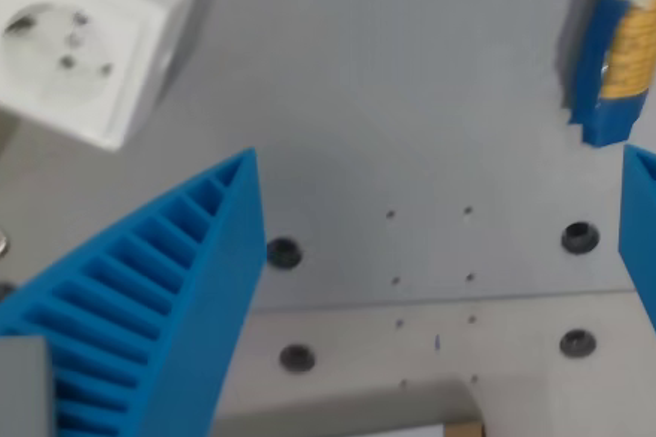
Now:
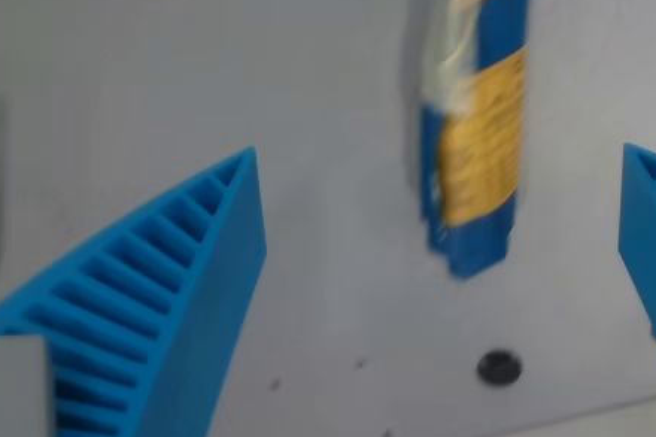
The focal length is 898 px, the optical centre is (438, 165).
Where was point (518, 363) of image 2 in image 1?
[595, 237]
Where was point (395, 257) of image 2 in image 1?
[524, 125]
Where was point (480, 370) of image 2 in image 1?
[562, 238]
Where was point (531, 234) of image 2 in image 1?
[639, 129]
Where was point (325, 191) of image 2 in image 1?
[485, 57]
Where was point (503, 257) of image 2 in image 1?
[626, 138]
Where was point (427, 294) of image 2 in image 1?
[539, 163]
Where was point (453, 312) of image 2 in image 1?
[556, 183]
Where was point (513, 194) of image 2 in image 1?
[647, 88]
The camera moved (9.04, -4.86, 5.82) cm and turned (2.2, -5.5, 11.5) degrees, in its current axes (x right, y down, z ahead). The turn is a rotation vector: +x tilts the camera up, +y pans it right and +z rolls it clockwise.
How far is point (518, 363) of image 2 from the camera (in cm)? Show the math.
Match in image 1: (595, 237)
Lens distortion: small
Corrected for the turn = (595, 237) rotated by (-2.2, 5.5, -11.5) degrees = (701, 231)
Parallax in x = 701 - 518 = 183 px
Pixels from centre = 701 - 438 = 263 px
Depth = (focal length × move right - pixels from centre × move ahead) / parallax = (898 × 9.04 - 263 × 5.82) / 183 = (8117.92 - 1530.66) / 183 = 6587.26 / 183 = 36.0 cm
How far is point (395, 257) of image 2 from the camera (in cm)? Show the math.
Match in image 1: (524, 125)
Lens distortion: small
Corrected for the turn = (524, 125) rotated by (-2.2, 5.5, -11.5) degrees = (605, 134)
Parallax in x = 605 - 395 = 210 px
Pixels from centre = 605 - 438 = 167 px
Depth = (focal length × move right - pixels from centre × move ahead) / parallax = (898 × 9.04 - 167 × 5.82) / 210 = (8117.92 - 971.94) / 210 = 7145.98 / 210 = 34.0 cm
